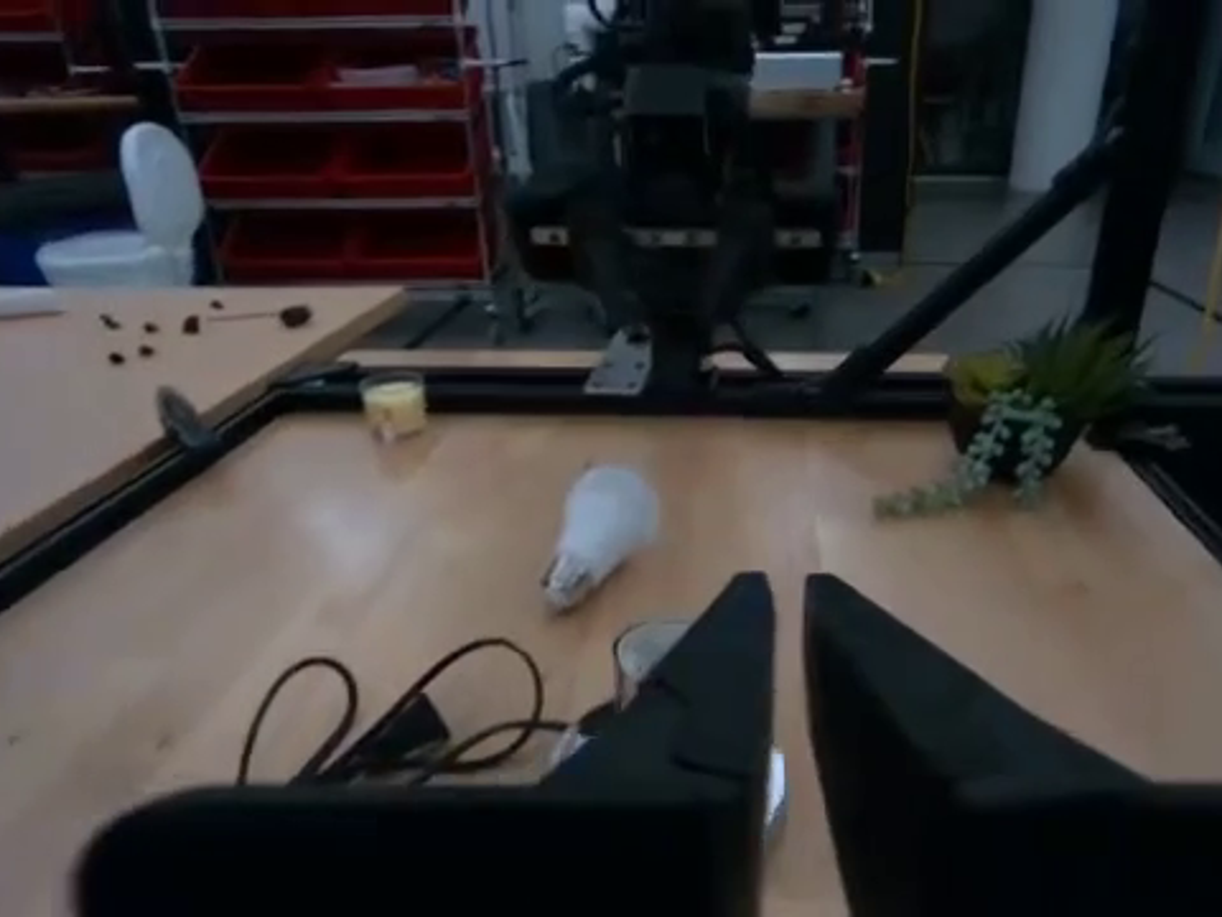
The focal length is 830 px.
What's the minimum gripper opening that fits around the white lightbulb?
approx. 4.7 cm
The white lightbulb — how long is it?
approx. 7.2 cm
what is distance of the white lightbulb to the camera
approx. 47.7 cm
